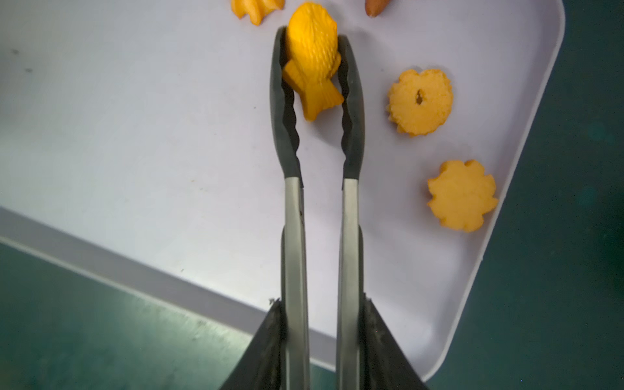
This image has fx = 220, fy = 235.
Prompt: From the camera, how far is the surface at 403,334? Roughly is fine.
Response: It's 15 centimeters away.

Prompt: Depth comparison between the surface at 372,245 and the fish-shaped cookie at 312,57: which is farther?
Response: The surface at 372,245.

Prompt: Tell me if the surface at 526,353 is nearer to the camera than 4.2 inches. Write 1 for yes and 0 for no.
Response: 0

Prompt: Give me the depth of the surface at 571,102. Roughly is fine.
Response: It's roughly 15 centimeters from the lens.

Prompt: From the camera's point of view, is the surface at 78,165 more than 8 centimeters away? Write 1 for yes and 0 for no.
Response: 1

